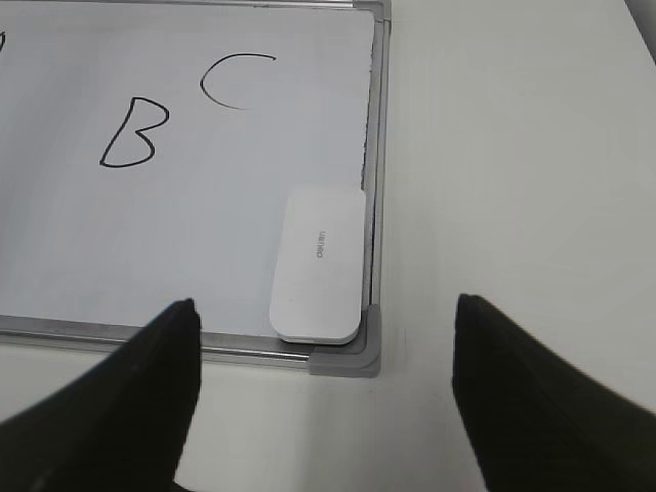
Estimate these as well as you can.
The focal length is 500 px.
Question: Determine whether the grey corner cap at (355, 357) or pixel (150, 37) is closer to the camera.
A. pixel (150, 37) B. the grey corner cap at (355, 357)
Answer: B

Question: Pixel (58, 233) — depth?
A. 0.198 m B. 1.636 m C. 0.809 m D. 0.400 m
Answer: D

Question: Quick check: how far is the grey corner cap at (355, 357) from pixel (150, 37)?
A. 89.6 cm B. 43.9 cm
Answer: B

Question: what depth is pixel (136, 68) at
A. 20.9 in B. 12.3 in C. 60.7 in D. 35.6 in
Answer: A

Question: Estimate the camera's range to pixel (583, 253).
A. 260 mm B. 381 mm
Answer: B

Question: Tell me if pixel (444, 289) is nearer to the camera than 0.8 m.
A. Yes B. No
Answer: A

